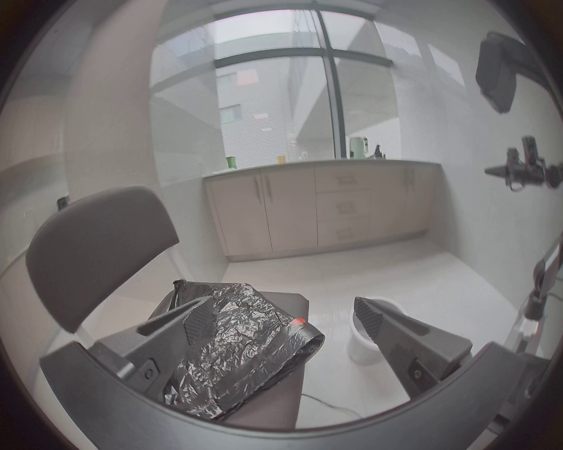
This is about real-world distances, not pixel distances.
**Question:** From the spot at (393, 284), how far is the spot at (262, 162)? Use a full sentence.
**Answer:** As the crow flies, the spot at (393, 284) to the spot at (262, 162) is 152.9 centimeters.

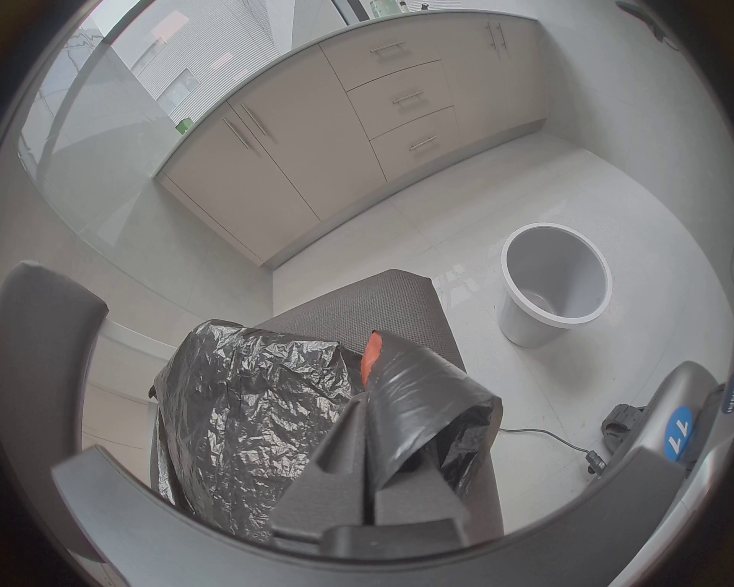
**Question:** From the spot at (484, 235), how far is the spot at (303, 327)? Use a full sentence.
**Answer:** As the crow flies, the spot at (484, 235) to the spot at (303, 327) is 73.2 centimeters.

